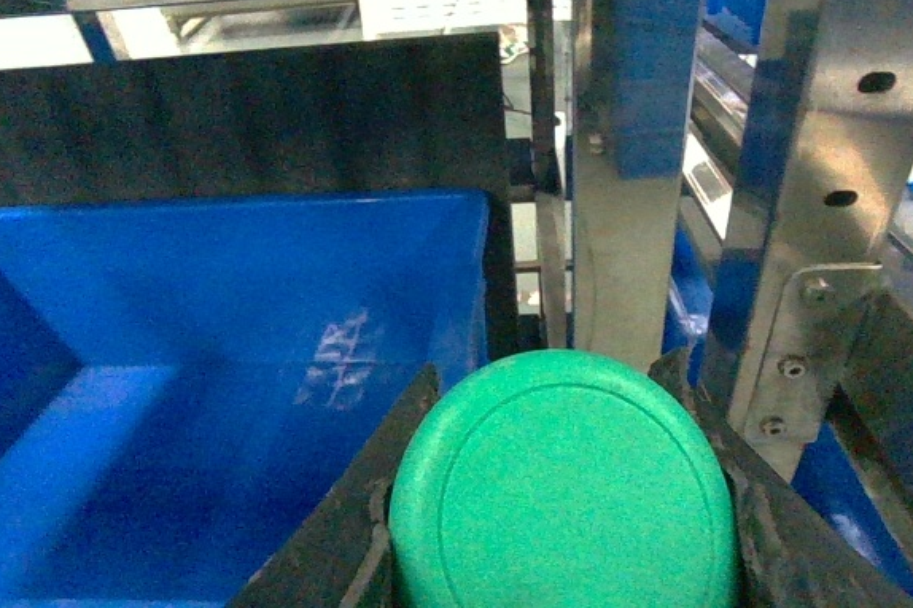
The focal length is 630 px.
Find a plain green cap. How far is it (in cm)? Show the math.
Location: (559, 481)
Endpoints: (396, 479), (722, 479)
Span in the image = 722 − 396 = 326 px
Real span ≈ 3.7 cm
Depth = focal length × real span ÷ span in the image = 630 × 3.7 ÷ 326 = 7.2 cm
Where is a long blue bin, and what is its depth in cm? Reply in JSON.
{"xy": [186, 365], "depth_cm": 58.2}
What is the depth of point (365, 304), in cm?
52.9
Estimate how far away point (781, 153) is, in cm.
24.9
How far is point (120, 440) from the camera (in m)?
0.52
